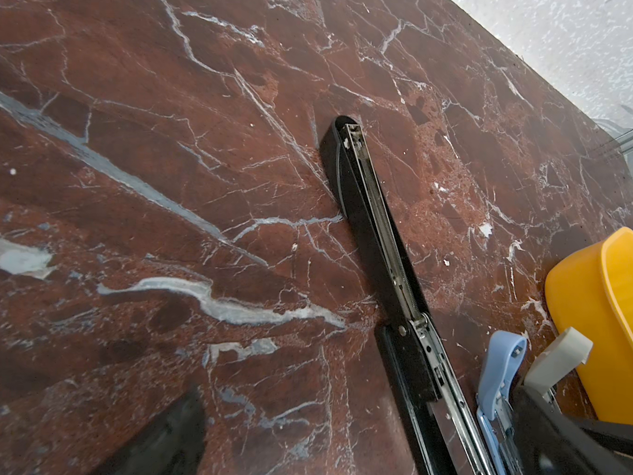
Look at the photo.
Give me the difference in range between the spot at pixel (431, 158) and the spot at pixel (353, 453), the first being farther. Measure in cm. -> 11.9 cm.
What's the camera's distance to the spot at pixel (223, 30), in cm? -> Roughly 23.6 cm.
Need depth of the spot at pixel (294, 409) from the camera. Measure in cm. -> About 17.3 cm.
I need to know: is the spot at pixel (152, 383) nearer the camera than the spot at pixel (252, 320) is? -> yes
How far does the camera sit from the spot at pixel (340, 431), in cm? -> It's 17.8 cm away.
